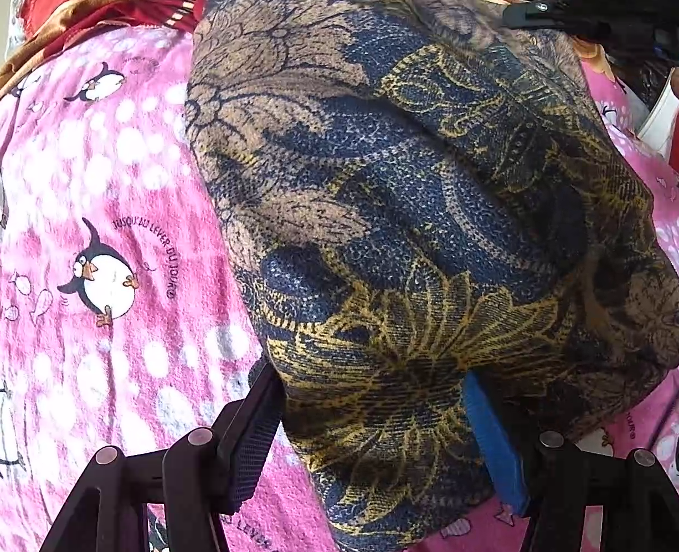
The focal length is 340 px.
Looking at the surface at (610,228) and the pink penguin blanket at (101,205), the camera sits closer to the surface at (610,228).
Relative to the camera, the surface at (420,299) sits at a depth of ten centimetres.
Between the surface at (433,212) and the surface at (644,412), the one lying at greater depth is the surface at (644,412).
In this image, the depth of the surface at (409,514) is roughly nine centimetres.
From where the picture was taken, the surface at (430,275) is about ten centimetres away.
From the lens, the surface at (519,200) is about eleven centimetres away.
